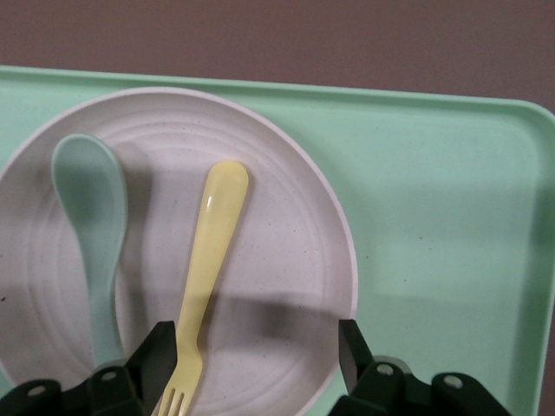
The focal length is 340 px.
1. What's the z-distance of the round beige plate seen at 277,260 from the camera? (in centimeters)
I'd estimate 19.3 centimeters.
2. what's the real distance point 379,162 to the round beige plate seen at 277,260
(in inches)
About 3.1 inches apart.
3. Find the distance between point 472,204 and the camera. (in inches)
The camera is 7.4 inches from point 472,204.
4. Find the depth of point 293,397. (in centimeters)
It's about 18.7 centimeters away.
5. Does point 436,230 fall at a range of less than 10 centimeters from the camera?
No.
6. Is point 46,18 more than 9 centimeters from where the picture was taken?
Yes.
